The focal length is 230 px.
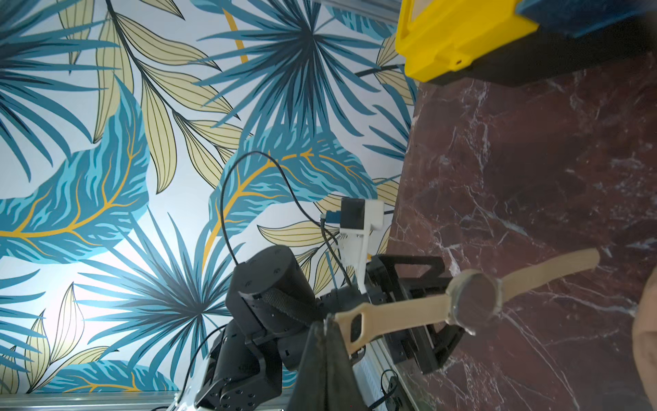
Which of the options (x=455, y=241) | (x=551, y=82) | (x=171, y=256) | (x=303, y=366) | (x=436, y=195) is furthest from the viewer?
(x=171, y=256)

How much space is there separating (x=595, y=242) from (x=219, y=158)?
617 mm

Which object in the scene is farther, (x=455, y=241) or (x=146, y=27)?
(x=146, y=27)

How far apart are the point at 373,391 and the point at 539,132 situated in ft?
2.022

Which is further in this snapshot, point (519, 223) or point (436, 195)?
point (436, 195)

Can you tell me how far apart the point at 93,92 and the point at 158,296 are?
452 mm

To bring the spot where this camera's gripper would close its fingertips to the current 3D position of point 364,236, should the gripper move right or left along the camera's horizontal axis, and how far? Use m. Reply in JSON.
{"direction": "right", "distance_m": 0.042}

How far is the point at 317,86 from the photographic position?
0.563 meters

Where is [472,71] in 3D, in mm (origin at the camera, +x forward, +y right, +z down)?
(252, 164, -133)

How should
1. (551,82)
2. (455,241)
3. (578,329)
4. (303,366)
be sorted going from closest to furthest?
(303,366) < (578,329) < (551,82) < (455,241)

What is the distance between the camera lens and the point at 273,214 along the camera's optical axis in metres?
0.602

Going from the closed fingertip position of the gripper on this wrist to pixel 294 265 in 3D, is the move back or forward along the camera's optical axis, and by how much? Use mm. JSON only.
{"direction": "forward", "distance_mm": 113}

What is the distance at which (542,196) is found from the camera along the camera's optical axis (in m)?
0.264

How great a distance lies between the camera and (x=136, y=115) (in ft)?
1.647

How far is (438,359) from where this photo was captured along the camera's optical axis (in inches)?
7.28

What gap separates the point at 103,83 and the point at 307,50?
0.439 m

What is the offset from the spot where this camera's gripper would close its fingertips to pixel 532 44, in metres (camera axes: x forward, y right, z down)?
(0.096, 0.174, -0.173)

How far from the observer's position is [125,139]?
0.505 metres

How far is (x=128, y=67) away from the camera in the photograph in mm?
485

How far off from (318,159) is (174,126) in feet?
1.103

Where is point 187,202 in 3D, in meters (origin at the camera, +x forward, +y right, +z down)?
(0.553, -0.326, 0.001)

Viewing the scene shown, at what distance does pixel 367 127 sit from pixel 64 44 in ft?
2.164

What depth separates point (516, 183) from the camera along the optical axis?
0.295m

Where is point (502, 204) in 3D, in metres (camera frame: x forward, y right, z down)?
(0.309, 0.241, 0.004)

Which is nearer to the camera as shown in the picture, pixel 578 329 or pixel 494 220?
pixel 578 329

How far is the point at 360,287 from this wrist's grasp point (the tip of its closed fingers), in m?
0.146

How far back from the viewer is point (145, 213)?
0.540m
